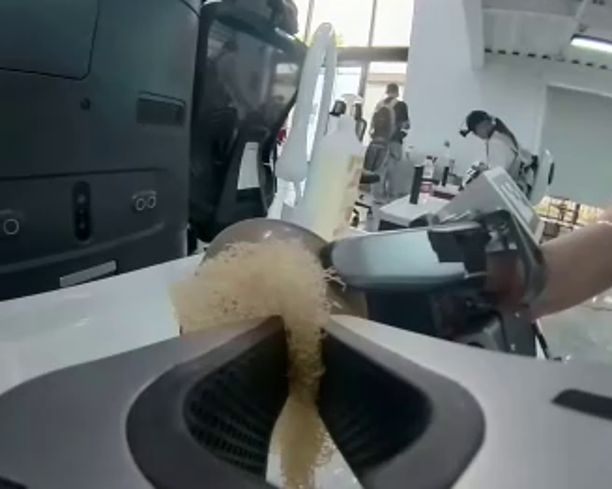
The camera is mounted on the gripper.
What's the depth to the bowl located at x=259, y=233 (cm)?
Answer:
15.6
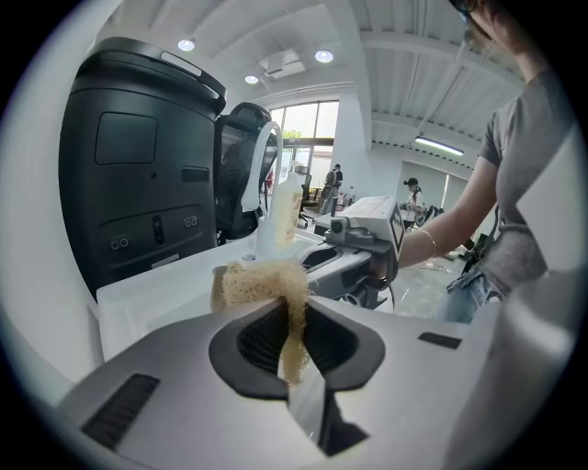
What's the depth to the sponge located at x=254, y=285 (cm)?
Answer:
9.9
